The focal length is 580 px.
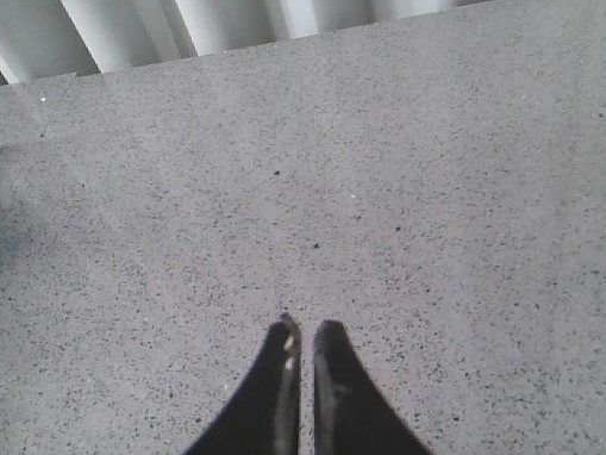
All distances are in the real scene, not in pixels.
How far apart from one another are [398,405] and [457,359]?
0.044m

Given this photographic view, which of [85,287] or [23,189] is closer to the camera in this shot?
[85,287]

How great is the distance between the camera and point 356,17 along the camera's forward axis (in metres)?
0.624

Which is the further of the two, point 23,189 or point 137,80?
point 137,80

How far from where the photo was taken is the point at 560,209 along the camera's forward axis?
1.285 feet

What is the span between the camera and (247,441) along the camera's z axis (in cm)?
7.5

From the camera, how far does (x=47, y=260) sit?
479 millimetres

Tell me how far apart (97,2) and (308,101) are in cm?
27.9

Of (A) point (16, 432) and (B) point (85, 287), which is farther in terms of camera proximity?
(B) point (85, 287)

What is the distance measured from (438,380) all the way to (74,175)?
0.389 meters

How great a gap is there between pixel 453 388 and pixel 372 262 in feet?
0.338

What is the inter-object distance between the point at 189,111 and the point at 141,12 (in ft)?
0.495

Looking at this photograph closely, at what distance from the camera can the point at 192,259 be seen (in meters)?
0.442

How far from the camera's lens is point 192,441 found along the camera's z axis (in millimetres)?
345

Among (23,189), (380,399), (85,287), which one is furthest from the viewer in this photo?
(23,189)

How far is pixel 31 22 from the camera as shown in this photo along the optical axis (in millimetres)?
657

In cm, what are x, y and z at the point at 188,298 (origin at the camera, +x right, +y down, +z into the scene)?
(-8.1, 5.0, 41.7)

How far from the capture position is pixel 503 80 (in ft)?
1.624

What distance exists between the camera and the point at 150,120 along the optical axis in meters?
0.585

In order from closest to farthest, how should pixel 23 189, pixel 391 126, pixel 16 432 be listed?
pixel 16 432
pixel 391 126
pixel 23 189

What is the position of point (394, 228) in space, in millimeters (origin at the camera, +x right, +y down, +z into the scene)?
(65, 0, 415)

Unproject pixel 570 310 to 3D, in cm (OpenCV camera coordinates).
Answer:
(15.5, 4.8, 34.2)

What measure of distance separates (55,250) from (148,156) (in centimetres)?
12.0
